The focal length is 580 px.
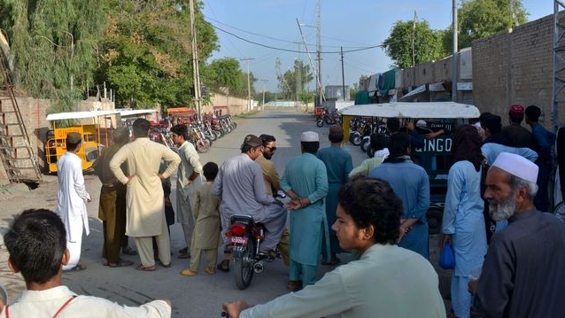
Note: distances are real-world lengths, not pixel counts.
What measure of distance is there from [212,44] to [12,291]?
1626 inches

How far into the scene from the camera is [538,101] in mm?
15766

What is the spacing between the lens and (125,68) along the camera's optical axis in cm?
3290

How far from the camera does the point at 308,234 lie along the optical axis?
597 centimetres

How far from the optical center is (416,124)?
10.2 m

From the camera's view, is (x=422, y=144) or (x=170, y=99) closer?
(x=422, y=144)

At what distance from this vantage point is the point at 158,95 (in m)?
34.8

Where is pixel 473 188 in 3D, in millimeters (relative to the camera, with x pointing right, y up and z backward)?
(1709, -262, -5156)

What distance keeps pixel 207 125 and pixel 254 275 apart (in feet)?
70.1

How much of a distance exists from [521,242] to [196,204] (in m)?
5.00

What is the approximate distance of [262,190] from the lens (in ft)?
21.5

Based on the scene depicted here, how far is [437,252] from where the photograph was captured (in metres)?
8.05

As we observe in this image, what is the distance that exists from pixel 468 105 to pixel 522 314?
22.4 ft

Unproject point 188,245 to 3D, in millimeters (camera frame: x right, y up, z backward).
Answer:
(-1295, -1193, -8070)

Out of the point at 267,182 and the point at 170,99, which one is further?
the point at 170,99

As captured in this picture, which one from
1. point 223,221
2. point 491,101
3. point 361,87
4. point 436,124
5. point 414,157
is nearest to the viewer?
point 223,221

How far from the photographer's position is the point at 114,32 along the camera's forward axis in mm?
33009

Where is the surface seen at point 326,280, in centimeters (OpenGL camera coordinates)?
(17, -47, -225)

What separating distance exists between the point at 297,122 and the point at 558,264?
150ft

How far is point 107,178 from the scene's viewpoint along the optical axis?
24.6ft

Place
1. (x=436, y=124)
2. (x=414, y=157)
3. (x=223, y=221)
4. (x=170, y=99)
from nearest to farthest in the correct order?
(x=223, y=221) < (x=414, y=157) < (x=436, y=124) < (x=170, y=99)

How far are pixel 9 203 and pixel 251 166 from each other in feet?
28.0

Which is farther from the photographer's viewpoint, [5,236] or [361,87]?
[361,87]
